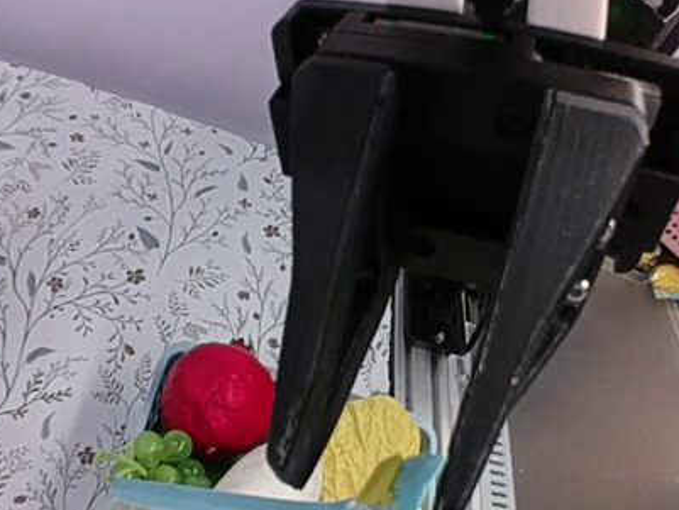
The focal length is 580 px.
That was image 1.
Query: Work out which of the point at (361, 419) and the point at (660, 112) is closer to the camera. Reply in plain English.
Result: I'd say the point at (660, 112).
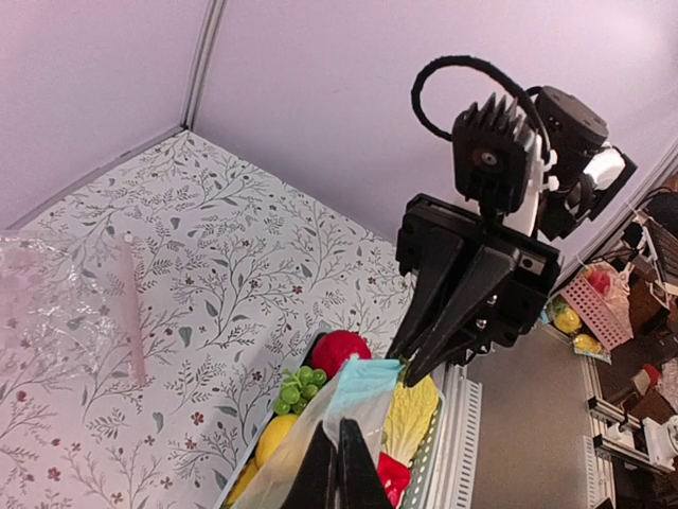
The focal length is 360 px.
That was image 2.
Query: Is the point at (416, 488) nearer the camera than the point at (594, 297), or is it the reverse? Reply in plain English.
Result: Going with the point at (416, 488).
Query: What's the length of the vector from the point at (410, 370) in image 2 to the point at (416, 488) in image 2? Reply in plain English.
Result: Roughly 31.3 cm.
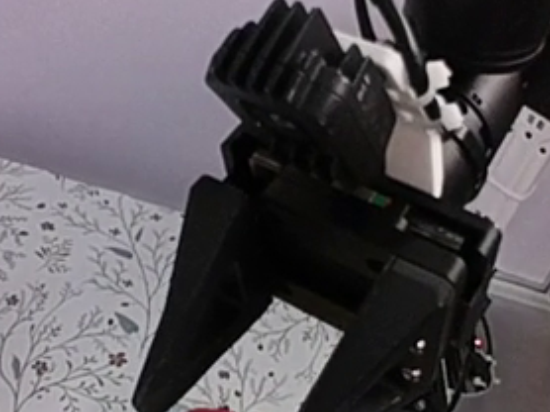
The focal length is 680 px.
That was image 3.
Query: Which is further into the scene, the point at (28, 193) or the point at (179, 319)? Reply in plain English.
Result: My answer is the point at (28, 193).
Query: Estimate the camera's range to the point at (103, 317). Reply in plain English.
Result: Looks like 65.9 cm.
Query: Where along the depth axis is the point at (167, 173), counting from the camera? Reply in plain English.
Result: I'd say 88.7 cm.
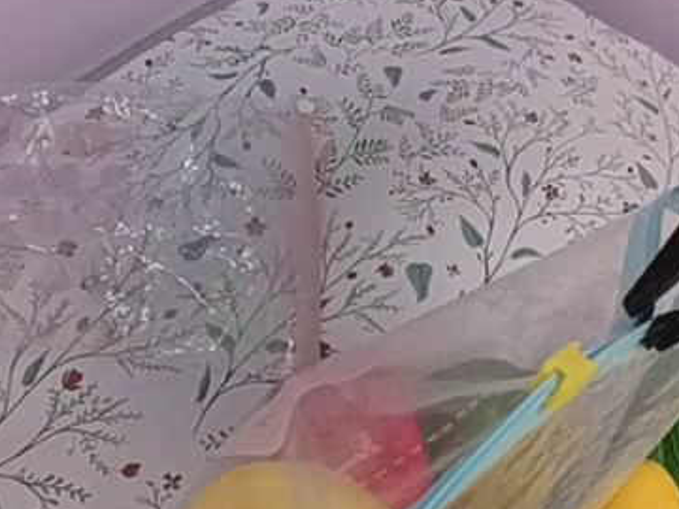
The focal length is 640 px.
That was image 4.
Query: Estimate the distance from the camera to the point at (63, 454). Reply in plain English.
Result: Close to 35.9 cm.
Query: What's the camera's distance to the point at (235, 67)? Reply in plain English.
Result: Around 57.5 cm.
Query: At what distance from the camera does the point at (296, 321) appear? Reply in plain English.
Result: Somewhere near 42.8 cm.
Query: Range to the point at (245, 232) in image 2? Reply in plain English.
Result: Somewhere near 65.4 cm.
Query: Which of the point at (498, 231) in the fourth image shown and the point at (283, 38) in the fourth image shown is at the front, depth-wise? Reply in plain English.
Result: The point at (498, 231) in the fourth image shown is nearer.
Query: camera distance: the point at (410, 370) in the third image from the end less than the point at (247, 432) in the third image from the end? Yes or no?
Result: yes
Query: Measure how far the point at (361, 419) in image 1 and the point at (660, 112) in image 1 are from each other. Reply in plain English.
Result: About 30.0 cm apart.
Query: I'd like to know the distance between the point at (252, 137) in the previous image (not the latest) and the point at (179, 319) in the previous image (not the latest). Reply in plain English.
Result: Best guess: 6.8 cm.
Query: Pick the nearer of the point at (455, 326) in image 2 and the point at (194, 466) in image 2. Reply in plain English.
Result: The point at (455, 326) in image 2 is closer to the camera.
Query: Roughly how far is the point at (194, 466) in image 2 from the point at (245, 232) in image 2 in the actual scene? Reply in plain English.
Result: The distance is about 41.6 cm.
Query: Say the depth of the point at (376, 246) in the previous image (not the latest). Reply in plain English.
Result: 20.5 cm.
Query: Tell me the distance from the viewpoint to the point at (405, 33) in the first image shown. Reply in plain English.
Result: The point at (405, 33) in the first image shown sits about 12.0 cm away.
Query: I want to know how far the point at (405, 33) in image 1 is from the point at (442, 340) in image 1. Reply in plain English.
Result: Estimated: 49.3 cm.
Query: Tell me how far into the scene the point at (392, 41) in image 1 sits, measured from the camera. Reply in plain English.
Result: Its depth is about 11.8 cm.
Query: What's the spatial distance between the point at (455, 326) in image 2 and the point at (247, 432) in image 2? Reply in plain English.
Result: Looks like 35.3 cm.
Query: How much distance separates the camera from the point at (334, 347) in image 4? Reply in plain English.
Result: About 41.8 cm from the camera.
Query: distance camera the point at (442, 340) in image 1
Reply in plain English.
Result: It's roughly 58.6 cm from the lens.
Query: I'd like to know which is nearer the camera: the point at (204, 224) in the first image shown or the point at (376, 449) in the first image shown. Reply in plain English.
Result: the point at (376, 449) in the first image shown
